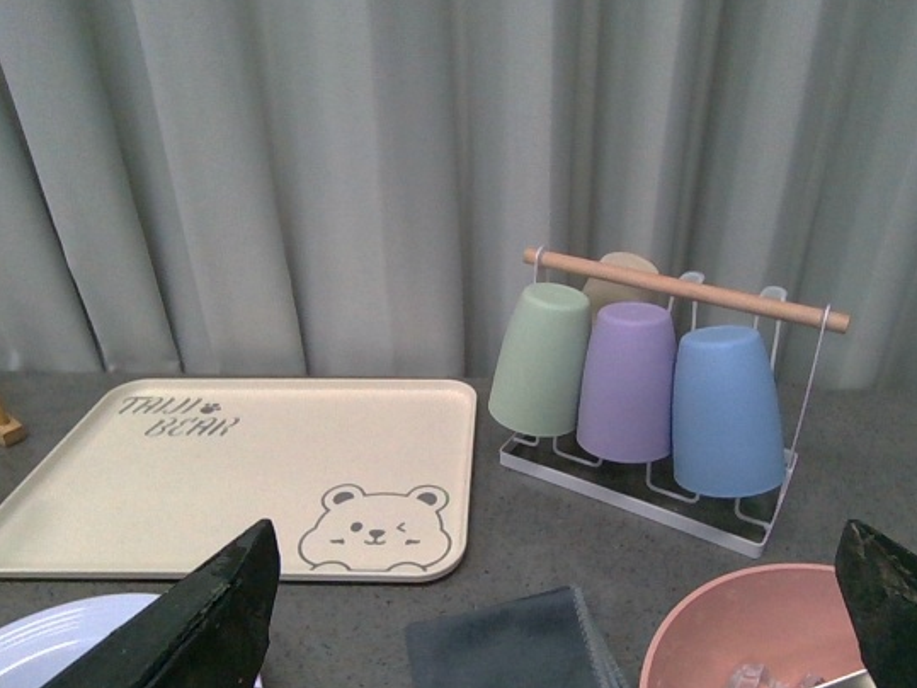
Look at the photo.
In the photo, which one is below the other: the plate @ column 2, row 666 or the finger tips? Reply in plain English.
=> The plate @ column 2, row 666 appears below the finger tips in the photo.
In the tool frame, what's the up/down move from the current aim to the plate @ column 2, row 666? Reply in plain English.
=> Approximately 0.278m down.
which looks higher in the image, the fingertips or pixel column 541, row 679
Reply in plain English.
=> The fingertips are higher in the image.
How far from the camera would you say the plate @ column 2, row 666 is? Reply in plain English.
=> Close to 0.402m.
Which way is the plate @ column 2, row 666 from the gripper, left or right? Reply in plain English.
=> For the plate @ column 2, row 666, it's left.
